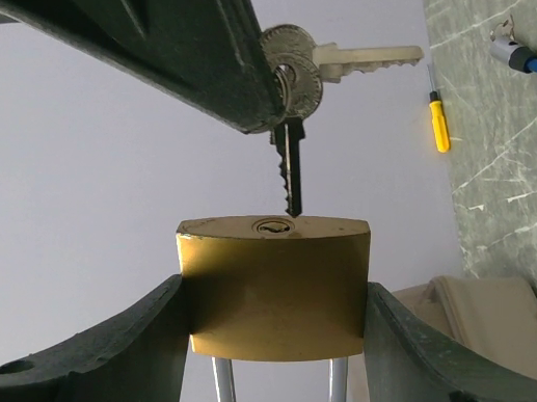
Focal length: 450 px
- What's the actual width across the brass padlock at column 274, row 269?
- 54 mm.
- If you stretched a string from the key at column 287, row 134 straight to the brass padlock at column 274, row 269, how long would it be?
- 38 mm.
